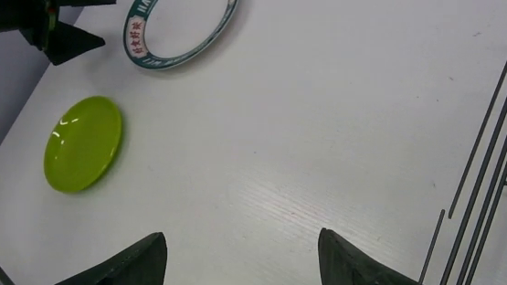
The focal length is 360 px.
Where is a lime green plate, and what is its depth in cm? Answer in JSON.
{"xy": [82, 143], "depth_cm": 52.6}
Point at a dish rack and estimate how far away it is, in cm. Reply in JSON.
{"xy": [474, 245], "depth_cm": 28.6}
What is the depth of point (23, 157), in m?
0.595
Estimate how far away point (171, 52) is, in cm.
50.5
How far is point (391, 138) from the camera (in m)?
0.343
